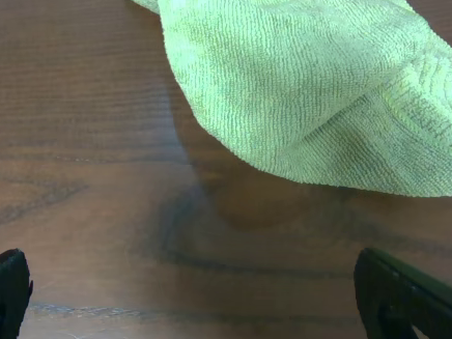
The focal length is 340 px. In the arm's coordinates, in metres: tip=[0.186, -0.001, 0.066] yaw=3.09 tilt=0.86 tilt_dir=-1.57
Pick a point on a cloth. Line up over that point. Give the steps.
Cloth: pixel (331, 90)
Where the gripper would land: (195, 287)
Gap right in the image ≈ 0.064 m
Gap up in the image ≈ 0.081 m
Image right, in the arm's axes = (cos(yaw), sin(yaw)) = (cos(3.09), sin(3.09)) = (-0.999, 0.052)
Image up, in the arm's axes = (-sin(yaw), cos(yaw)) = (-0.052, -0.999)
Move = gap right × image right + gap up × image up = 0.064 × (-0.999, 0.052) + 0.081 × (-0.052, -0.999) = (-0.068, -0.078) m
Target = tip + move = (0.186, -0.001) + (-0.068, -0.078) = (0.118, -0.079) m
Length of the move = √((-0.068)² + (-0.078)²) = 0.103 m
Lined up before the move (within 0.02 m)? 0.103 ≥ 0.02, so no
